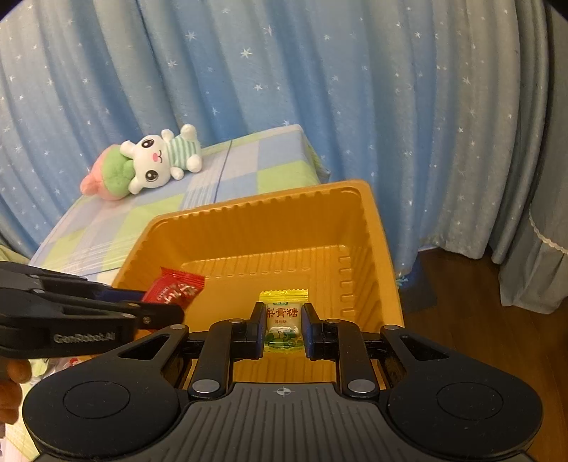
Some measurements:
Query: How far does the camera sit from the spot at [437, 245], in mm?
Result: The depth is 1112 mm.
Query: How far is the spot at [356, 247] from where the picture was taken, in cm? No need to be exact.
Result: I'd estimate 25 cm.
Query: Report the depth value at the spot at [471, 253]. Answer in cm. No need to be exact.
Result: Its depth is about 102 cm.
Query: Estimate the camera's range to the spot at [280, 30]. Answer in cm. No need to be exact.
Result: I'd say 51 cm.
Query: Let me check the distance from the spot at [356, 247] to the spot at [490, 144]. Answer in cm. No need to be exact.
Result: Just about 88 cm.
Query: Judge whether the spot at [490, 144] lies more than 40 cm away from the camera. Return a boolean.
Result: true
